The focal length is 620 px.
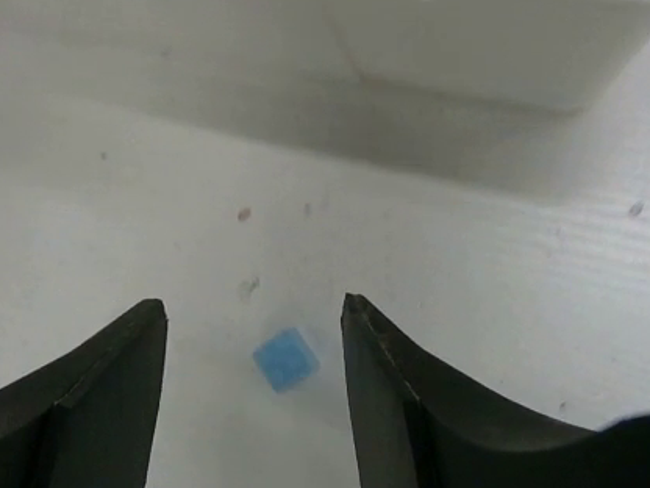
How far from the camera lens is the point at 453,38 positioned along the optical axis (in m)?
0.159

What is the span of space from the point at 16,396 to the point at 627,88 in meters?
0.194

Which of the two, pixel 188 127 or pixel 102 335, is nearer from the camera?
pixel 102 335

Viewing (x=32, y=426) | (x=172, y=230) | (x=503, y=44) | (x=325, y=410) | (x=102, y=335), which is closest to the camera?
(x=32, y=426)

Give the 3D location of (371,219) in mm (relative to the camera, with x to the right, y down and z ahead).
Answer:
(16, -8, 217)

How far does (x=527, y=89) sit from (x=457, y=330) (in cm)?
7.8

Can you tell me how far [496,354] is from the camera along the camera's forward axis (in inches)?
7.86

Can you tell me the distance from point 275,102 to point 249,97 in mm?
11

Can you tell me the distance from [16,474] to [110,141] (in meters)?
0.208

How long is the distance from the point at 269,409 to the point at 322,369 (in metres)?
0.024

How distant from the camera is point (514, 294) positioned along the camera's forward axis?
7.90 inches

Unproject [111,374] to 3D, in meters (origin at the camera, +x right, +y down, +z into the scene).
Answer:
(-0.035, 0.021, 0.098)

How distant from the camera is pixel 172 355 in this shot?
0.229 metres

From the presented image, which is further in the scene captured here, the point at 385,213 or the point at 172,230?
the point at 172,230

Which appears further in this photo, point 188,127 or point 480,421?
point 188,127

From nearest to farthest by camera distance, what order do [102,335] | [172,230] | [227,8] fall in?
[102,335] < [227,8] < [172,230]

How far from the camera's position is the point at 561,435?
0.067 meters

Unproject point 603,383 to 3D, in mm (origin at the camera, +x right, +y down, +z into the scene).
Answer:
(83, 42, 191)

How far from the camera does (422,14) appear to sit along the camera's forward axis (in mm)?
148

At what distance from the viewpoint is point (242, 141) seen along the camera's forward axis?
9.22 inches

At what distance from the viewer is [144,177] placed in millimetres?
243

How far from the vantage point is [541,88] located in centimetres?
18.3

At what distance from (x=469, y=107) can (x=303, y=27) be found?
0.067 meters
